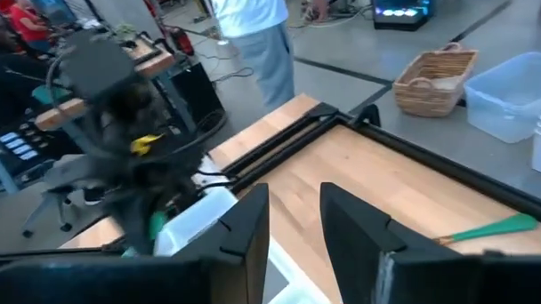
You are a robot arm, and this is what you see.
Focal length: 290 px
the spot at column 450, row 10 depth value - 277 cm
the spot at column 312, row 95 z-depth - 236 cm
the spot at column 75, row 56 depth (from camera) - 27 cm
